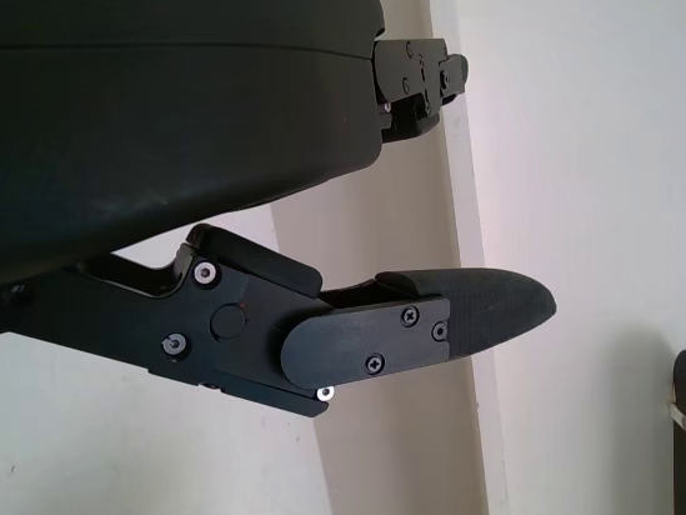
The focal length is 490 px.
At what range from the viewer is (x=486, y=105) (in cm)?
43.6

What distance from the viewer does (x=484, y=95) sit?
434mm

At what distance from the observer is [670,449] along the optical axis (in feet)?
1.546

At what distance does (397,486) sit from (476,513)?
88mm

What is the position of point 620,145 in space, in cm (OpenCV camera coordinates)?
(24.3, -9.8, 43.0)

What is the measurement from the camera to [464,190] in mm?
441

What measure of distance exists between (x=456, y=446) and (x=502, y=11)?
418 millimetres

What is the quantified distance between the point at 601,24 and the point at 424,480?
1.550 ft

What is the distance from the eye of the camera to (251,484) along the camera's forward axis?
39.6 centimetres

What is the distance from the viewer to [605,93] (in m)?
0.423

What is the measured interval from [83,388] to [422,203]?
32.2 centimetres

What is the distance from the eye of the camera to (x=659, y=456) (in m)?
0.475

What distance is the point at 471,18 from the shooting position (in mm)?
421

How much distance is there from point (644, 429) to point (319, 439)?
32.7cm

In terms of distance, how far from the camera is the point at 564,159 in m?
0.438

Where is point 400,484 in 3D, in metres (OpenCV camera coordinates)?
(0.064, 0.252, 0.536)

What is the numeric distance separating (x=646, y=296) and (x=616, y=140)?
14.5 cm

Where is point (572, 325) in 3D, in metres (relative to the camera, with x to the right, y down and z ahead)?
(0.219, 0.065, 0.464)
